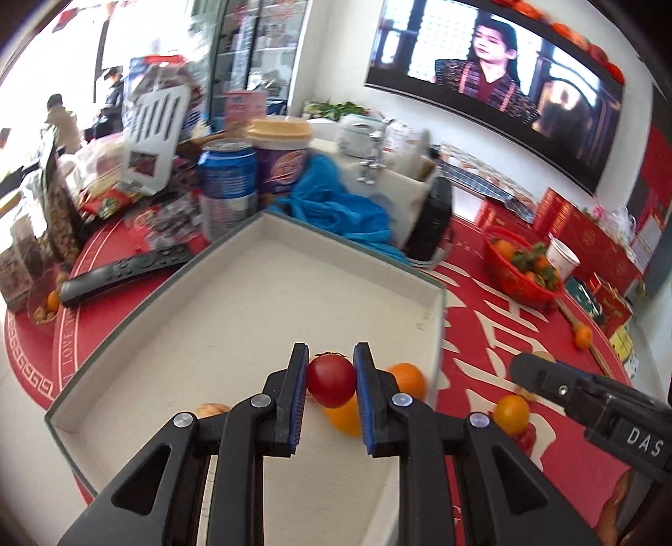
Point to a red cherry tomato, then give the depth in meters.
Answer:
(330, 380), 0.107 meters

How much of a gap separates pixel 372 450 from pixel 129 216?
0.407m

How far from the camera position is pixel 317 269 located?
0.867ft

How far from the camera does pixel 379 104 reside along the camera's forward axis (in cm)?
151.0

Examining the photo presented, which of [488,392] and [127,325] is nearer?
[127,325]

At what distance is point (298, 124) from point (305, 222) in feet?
0.364

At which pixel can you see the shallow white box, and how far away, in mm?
(268, 285), 236 mm

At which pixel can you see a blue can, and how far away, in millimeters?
(226, 184), 221 millimeters

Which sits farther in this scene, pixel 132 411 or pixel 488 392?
pixel 488 392

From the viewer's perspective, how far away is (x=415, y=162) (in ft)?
0.853

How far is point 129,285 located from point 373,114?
75.16 inches

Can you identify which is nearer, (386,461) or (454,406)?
(386,461)

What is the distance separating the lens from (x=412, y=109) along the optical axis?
1.443 m

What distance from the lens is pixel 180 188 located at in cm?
28.8

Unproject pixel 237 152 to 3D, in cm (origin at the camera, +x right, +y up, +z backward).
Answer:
(-8.6, 12.7, -20.9)

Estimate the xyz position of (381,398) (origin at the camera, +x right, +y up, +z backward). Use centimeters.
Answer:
(1.8, -3.8, -8.2)

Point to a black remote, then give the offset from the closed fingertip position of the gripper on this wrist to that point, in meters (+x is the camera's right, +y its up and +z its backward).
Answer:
(122,270), offset (-0.203, 0.051, -0.062)

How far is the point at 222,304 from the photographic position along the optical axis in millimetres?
210

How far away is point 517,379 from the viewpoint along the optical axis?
110mm

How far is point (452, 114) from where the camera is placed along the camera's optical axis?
1339 millimetres

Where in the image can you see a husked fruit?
(211, 409)

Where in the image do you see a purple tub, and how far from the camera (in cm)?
(281, 159), 25.2 cm

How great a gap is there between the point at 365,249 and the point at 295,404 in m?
0.192
